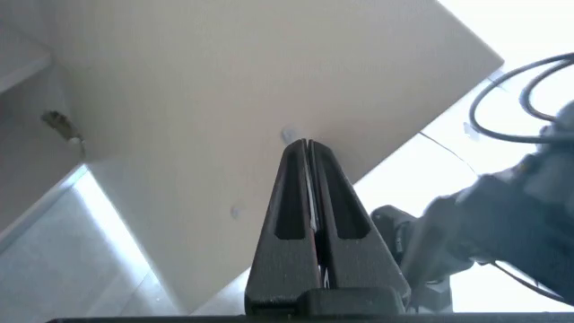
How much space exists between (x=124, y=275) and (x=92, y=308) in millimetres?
76

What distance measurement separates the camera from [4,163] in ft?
1.61

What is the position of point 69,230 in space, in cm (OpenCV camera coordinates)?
(-45.4, 13.9, 60.4)

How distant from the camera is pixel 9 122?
51.5 centimetres

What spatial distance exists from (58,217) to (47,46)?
0.41 m

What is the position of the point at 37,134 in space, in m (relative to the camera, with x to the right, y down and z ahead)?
(-0.449, -0.054, 0.519)

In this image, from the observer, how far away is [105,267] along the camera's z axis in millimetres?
608

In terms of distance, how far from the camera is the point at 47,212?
59.9 centimetres

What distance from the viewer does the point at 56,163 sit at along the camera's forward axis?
515 millimetres

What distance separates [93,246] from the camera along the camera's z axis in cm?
61.3

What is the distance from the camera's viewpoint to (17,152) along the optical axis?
1.648ft

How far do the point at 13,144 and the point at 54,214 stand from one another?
0.559 feet

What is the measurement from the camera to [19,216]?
18.45 inches

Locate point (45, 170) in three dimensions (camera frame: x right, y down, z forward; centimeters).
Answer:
(-42.4, 1.2, 50.7)

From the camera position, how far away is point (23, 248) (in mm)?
561

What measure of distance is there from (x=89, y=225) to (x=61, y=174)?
161mm

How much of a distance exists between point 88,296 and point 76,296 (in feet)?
0.07

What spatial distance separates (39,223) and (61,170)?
0.545ft
